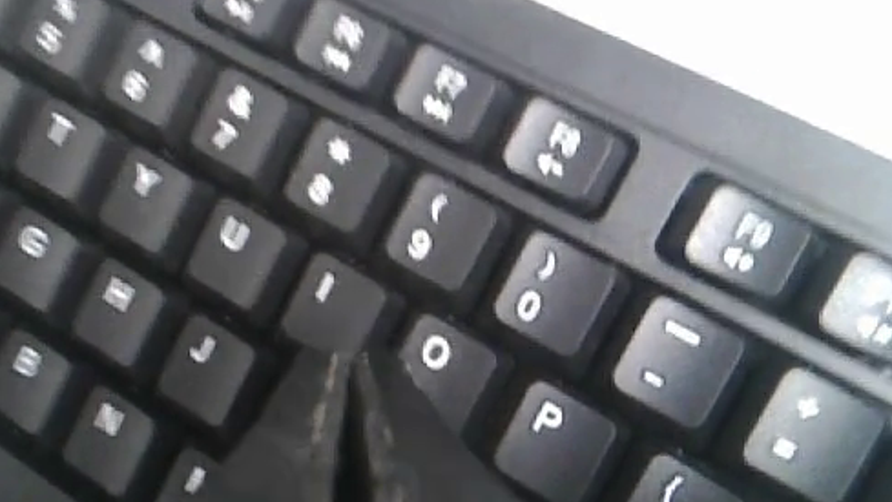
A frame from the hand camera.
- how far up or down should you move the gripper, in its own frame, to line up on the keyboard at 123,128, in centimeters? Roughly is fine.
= up by 3
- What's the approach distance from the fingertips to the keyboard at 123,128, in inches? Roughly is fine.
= 2
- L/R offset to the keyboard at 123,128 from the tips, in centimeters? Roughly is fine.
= left by 4
